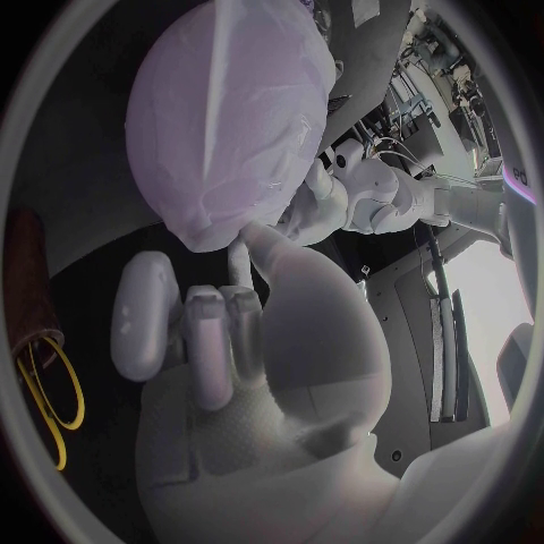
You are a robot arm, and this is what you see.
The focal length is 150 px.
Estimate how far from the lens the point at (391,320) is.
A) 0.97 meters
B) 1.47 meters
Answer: B)
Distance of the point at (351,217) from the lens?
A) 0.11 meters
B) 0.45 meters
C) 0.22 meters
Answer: C)
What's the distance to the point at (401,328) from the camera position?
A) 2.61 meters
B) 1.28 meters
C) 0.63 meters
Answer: B)
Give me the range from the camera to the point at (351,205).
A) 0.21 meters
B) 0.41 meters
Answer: A)
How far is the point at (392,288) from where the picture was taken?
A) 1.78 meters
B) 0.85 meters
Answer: A)
